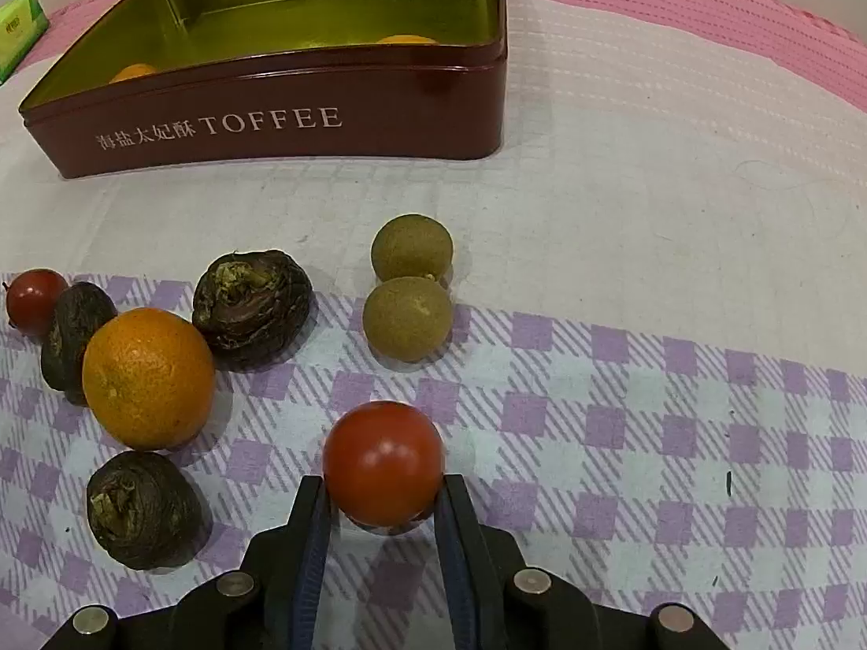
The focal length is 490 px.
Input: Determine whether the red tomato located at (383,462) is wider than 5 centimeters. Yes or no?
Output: No.
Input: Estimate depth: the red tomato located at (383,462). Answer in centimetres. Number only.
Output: 10.9
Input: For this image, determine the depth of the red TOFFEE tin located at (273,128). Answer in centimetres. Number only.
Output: 17.5
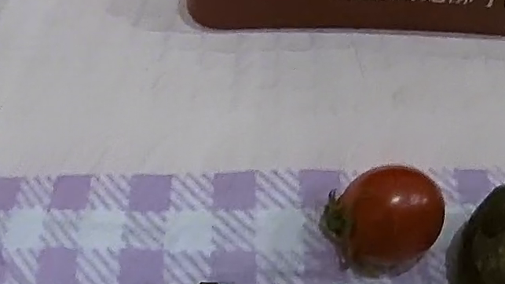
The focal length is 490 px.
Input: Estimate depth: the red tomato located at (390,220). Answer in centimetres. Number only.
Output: 12.0
